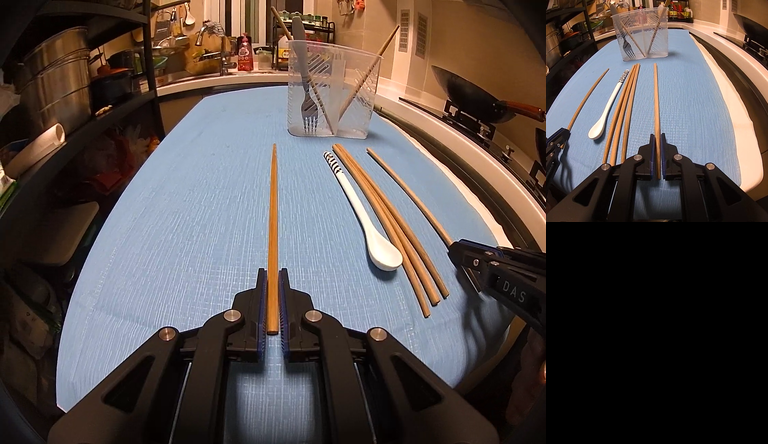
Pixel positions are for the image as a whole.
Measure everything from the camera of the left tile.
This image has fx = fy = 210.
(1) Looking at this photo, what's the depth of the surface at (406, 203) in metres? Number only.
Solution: 0.190
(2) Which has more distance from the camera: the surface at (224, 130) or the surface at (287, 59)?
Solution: surface at (287, 59)
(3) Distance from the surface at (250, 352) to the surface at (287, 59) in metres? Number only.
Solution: 1.399
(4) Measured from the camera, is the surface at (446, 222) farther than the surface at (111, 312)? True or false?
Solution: true
